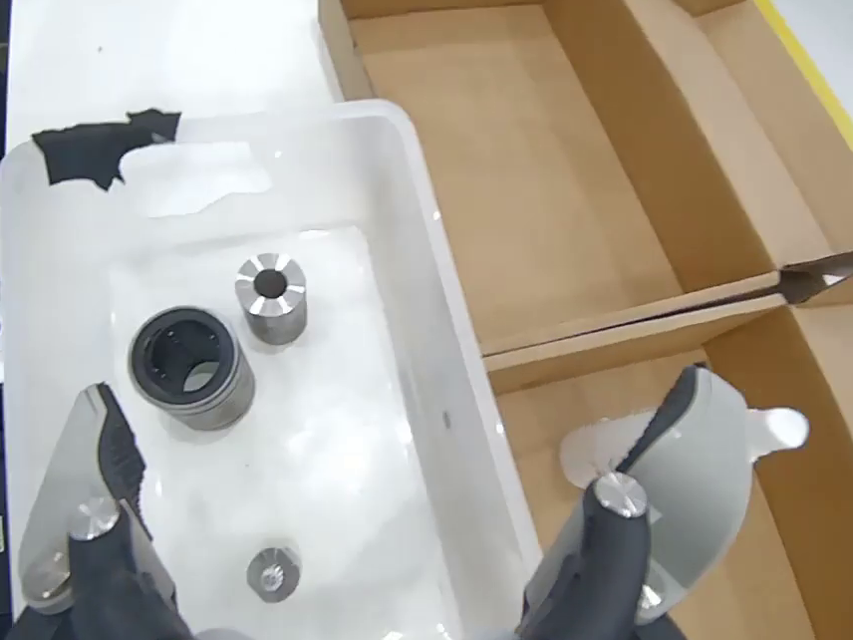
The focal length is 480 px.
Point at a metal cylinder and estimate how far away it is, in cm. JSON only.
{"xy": [268, 283], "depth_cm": 26.4}
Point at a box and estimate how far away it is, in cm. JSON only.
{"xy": [649, 191], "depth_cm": 35.0}
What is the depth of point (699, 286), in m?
0.326
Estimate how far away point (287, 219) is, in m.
0.315
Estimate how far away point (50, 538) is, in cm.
8.4
